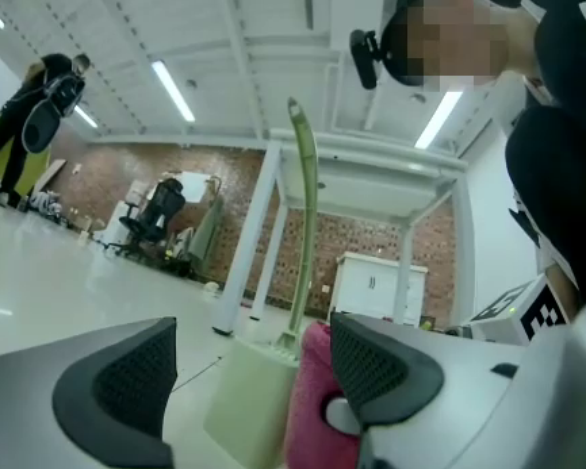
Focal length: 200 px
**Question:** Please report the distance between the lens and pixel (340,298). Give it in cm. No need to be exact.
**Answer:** 227 cm

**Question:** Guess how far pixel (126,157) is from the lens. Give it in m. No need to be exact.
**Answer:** 3.49 m

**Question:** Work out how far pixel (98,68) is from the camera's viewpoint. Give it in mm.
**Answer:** 2025 mm

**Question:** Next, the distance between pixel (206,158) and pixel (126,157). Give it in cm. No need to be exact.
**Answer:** 218 cm

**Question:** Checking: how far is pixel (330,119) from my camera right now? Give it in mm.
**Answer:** 2952 mm

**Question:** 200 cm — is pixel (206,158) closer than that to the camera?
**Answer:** no

